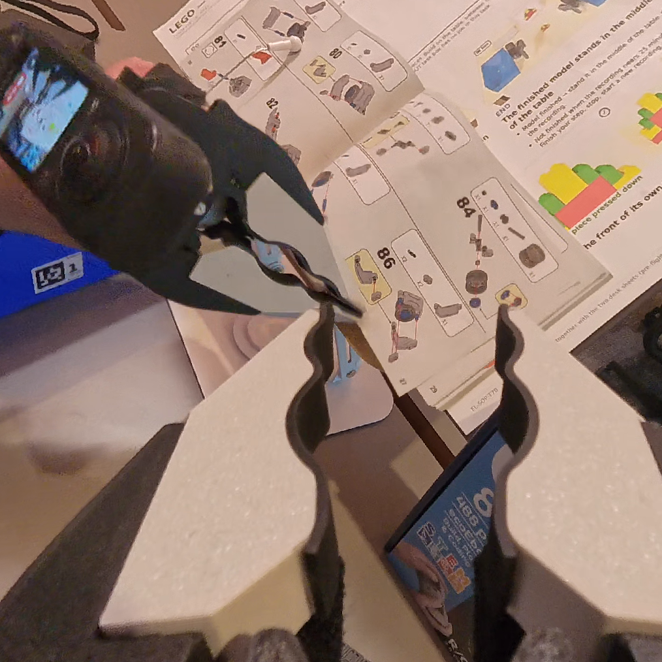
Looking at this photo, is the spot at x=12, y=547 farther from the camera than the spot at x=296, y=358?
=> yes
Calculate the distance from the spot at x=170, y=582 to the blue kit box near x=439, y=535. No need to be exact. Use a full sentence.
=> A string stretched from the spot at x=170, y=582 to the blue kit box near x=439, y=535 would measure 30 centimetres.
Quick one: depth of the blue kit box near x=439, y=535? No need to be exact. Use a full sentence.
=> The image puts the blue kit box near x=439, y=535 at a depth of 33 centimetres.
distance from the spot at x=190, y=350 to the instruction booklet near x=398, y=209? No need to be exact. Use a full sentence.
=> A string stretched from the spot at x=190, y=350 to the instruction booklet near x=398, y=209 would measure 24 centimetres.
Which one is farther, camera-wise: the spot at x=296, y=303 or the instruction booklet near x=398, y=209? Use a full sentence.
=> Ranking the spot at x=296, y=303 and the instruction booklet near x=398, y=209 by depth, the farther comes out as the instruction booklet near x=398, y=209.
